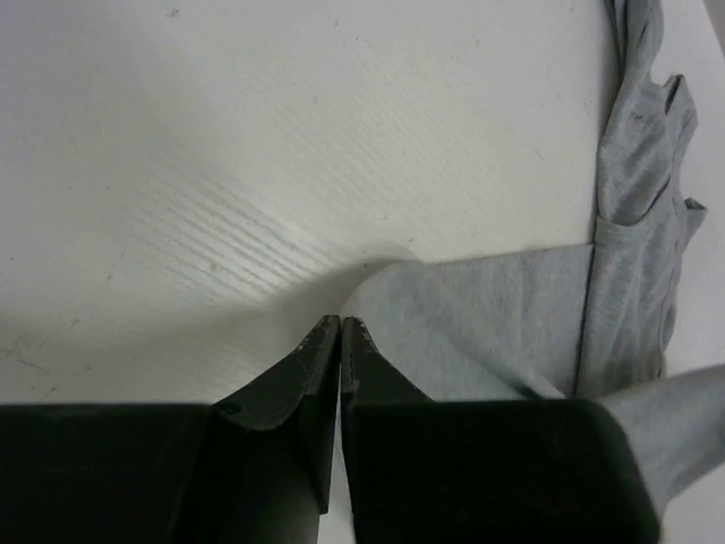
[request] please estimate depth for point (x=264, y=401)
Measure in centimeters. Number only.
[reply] 7.7
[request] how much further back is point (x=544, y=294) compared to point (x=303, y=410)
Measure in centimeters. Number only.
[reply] 19.9
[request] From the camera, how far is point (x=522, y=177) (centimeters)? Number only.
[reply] 25.8
